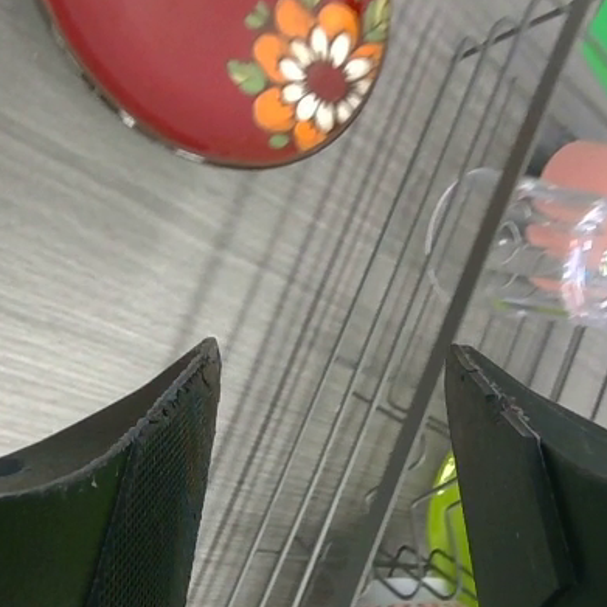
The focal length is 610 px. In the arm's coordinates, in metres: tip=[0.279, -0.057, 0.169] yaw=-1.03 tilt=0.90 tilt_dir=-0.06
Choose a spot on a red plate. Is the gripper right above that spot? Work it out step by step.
Red plate: pixel (228, 22)
Spot straight below the gripper: (139, 272)
Error right in the picture ≈ 0.032 m
Error up in the picture ≈ 0.106 m
Picture right, in the arm's axes = (cos(yaw), sin(yaw)) = (cos(-1.03), sin(-1.03)) = (0.515, -0.857)
Picture up, in the arm's axes = (-sin(yaw), cos(yaw)) = (0.857, 0.515)
Move = error right × picture right + error up × picture up = 0.032 × (0.515, -0.857) + 0.106 × (0.857, 0.515) = (0.107, 0.027) m
Goal = tip + move = (0.279, -0.057) + (0.107, 0.027) = (0.386, -0.030) m
Distance to move = √(0.107² + 0.027²) = 0.110 m
Lined up (within 0.02 m)? 0.110 ≥ 0.02, so no
